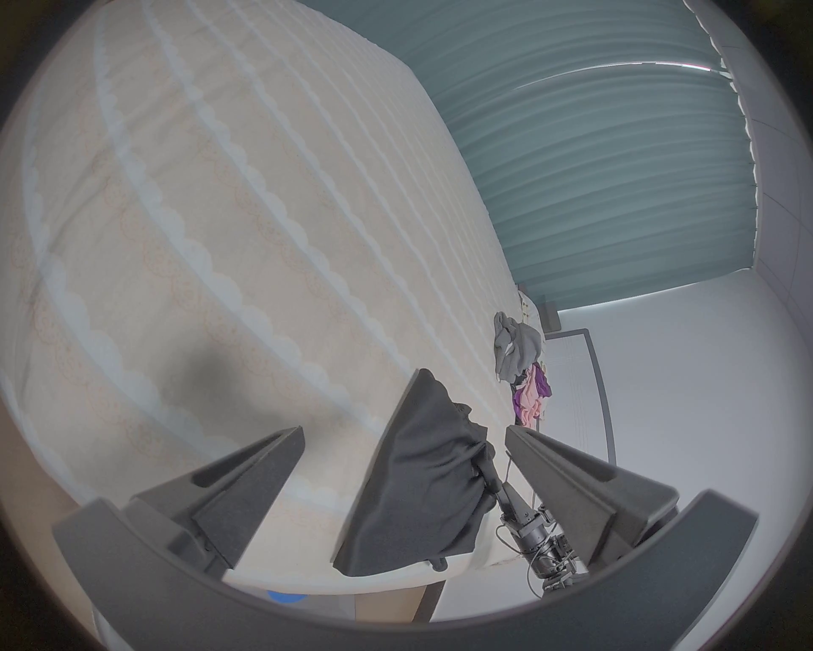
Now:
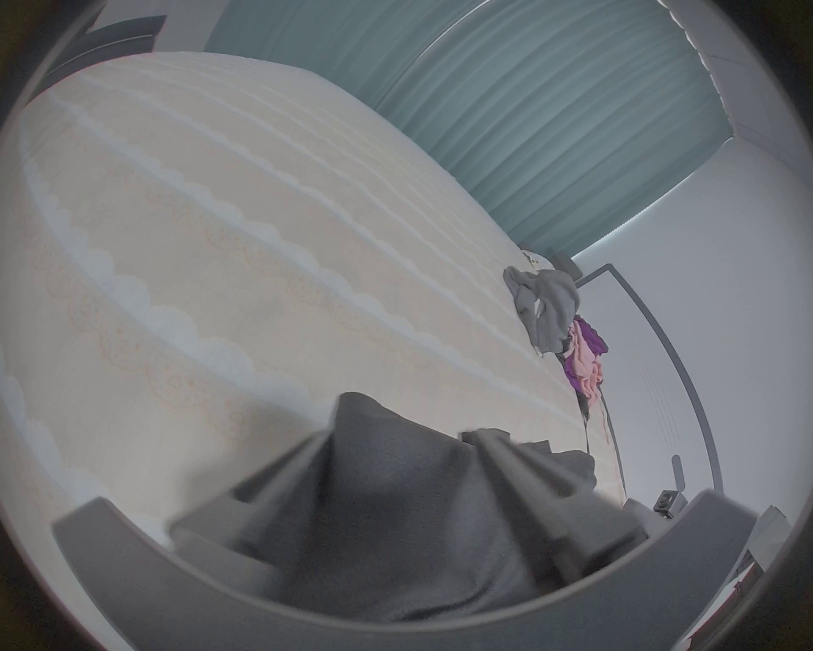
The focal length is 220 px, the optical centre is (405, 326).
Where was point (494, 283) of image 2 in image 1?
[486, 323]
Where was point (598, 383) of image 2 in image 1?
[535, 417]
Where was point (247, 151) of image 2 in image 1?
[389, 208]
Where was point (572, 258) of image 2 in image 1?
[558, 312]
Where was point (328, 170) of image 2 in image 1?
[423, 229]
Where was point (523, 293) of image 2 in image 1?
[503, 335]
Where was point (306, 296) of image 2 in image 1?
[413, 323]
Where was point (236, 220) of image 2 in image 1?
[392, 272]
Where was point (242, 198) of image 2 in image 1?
[392, 255]
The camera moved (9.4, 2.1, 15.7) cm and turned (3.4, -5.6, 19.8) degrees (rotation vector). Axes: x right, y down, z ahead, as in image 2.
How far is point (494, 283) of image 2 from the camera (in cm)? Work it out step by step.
Match in image 1: (486, 323)
Lens distortion: small
Corrected for the turn = (486, 323) rotated by (-3.4, 5.6, -19.8) degrees = (507, 304)
Parallax in y = 304 − 283 = 21 px
Pixels from centre = 304 − 326 = -22 px
Depth = (focal length × move down − pixels from centre × move ahead) ÷ parallax = (220 × 2.1 − (-22) × 15.7) ÷ 21 = (462 − (-345.4)) ÷ 21 = 807.4 ÷ 21 = 38.4 cm
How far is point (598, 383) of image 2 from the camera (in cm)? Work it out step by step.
Match in image 1: (535, 417)
Lens distortion: too large to triangulate
Estimated depth ≈ 52.2 cm
